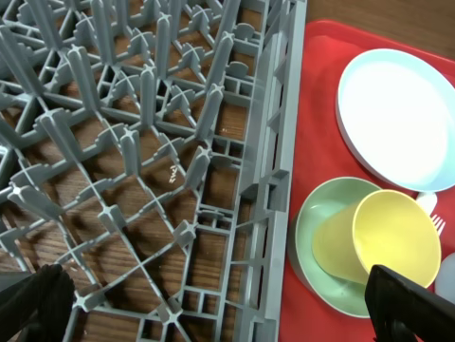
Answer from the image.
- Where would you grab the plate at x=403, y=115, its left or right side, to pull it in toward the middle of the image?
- Left.
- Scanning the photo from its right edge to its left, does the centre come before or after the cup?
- After.
